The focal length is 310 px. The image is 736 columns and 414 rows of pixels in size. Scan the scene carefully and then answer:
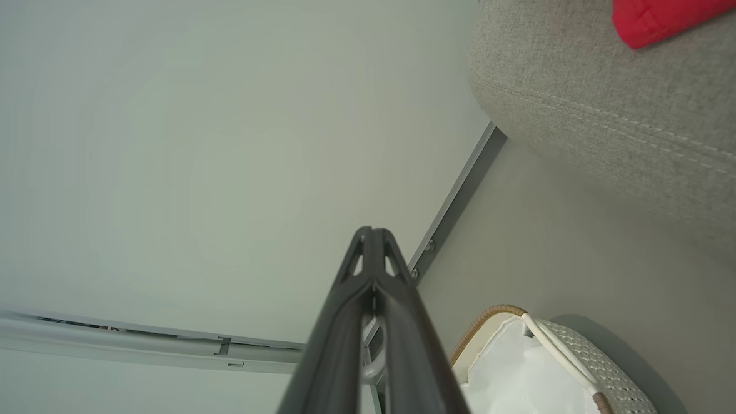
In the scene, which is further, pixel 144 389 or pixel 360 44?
pixel 144 389

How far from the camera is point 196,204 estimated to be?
62.6 cm

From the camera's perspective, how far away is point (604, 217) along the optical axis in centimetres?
47.3

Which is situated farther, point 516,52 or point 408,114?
point 408,114

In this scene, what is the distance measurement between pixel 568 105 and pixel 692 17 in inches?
3.33

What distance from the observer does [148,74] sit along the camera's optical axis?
1.636ft

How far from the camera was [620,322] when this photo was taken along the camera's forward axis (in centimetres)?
41.5

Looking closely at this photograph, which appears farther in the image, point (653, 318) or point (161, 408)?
point (161, 408)

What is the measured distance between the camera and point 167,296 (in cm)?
72.2

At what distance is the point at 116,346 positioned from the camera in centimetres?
68.9

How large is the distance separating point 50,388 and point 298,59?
80.9 centimetres

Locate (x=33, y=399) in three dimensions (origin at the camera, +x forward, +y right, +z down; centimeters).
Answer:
(53.3, -64.6, 37.1)

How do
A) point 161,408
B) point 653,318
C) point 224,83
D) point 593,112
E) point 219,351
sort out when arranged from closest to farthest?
point 593,112 → point 653,318 → point 224,83 → point 161,408 → point 219,351

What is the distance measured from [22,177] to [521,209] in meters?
0.96

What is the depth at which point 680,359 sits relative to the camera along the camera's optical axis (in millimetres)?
346

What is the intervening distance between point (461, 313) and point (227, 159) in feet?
2.01

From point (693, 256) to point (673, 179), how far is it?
32.6 cm

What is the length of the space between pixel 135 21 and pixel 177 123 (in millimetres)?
164

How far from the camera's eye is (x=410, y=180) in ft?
2.31

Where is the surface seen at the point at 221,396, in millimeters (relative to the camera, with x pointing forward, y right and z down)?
(662, -328, 425)

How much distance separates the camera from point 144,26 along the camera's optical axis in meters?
0.47

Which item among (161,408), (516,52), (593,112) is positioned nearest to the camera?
(593,112)

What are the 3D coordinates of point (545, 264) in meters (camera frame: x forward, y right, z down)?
(0.546, 0.317, 0.104)
